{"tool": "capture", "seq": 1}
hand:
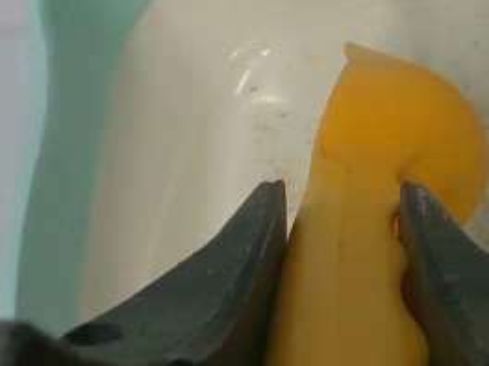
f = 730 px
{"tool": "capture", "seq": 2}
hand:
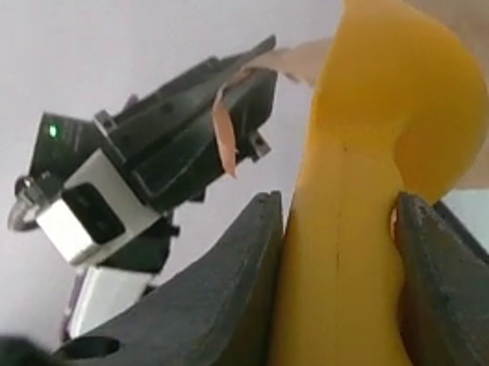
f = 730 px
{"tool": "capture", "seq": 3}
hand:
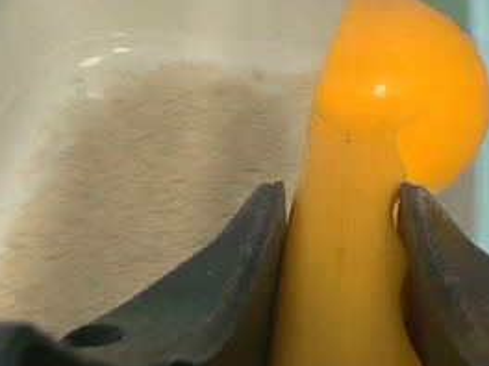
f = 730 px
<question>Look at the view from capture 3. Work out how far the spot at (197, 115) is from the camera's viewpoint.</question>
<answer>51.4 centimetres</answer>
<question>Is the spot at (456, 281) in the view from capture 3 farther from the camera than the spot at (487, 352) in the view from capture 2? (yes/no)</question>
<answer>yes</answer>
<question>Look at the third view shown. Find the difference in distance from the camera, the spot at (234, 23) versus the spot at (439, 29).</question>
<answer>30.4 centimetres</answer>
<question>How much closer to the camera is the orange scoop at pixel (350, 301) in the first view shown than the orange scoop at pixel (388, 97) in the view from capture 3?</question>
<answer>5.4 centimetres</answer>
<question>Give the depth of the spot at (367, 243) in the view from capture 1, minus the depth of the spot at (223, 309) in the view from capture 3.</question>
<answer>4.0 centimetres</answer>
